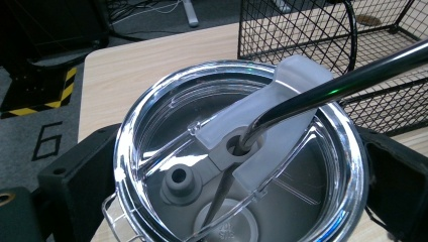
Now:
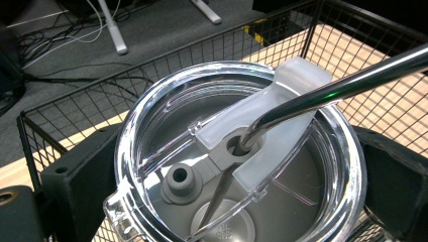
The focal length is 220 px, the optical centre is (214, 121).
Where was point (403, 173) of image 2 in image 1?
on the gripper
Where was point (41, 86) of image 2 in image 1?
[121, 41]
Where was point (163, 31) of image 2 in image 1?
[232, 13]
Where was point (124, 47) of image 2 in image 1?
[196, 21]
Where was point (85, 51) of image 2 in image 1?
[160, 20]
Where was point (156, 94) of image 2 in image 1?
moved
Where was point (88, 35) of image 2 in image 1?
[164, 7]
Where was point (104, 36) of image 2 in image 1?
[178, 10]
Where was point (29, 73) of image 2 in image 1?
[113, 30]
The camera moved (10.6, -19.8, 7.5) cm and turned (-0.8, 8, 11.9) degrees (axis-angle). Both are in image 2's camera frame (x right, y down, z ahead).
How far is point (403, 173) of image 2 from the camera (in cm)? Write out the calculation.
In image 1: it moves with the camera, so can't triangulate
Estimated depth ≈ 6.5 cm
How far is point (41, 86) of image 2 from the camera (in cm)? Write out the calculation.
In image 1: (121, 41)
Lens distortion: small
With the camera's turn undone = (121, 41) rotated by (0.8, -8, -11.9) degrees = (65, 57)
Parallax in y = 57 − 86 = -29 px
Pixels from centre = 57 − 121 = -64 px
Depth = (focal length × move down − pixels from centre × move ahead) ÷ parallax = (220 × (-19.8) − (-64) × 7.5) ÷ (-29) = (-4356 − (-480)) ÷ (-29) = -3876 ÷ (-29) = 133.7 cm
